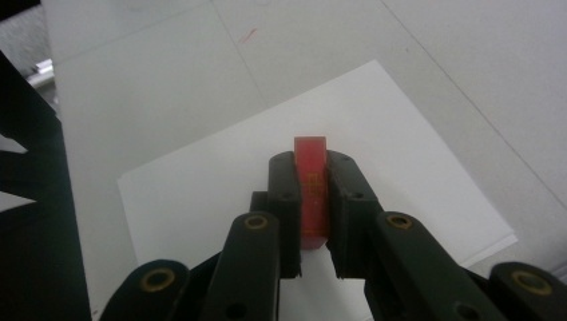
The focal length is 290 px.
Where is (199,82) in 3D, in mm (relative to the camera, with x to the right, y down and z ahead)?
(-47, -44, 163)

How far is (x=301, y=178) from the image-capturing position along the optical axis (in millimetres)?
96

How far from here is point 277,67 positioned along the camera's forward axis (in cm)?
16.2

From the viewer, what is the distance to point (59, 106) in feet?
0.544

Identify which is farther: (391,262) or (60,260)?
(60,260)

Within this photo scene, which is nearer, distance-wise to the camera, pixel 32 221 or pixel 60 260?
pixel 60 260

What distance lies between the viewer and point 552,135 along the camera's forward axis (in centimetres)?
13.3

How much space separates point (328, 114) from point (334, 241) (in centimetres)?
8.0

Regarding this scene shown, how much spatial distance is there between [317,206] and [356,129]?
0.065 metres

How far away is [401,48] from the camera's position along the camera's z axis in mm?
159

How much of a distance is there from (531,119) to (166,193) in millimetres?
178

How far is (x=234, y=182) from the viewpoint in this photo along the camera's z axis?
0.139 m

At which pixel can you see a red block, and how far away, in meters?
(310, 191), 0.094 meters

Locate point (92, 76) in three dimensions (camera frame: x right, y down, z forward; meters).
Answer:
(-0.113, -0.050, 0.172)

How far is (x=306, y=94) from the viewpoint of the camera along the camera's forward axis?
0.154 meters

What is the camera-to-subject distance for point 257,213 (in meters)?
0.075

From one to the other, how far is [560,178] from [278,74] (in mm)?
140

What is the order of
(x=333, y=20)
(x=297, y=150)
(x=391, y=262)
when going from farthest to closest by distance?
(x=333, y=20)
(x=297, y=150)
(x=391, y=262)
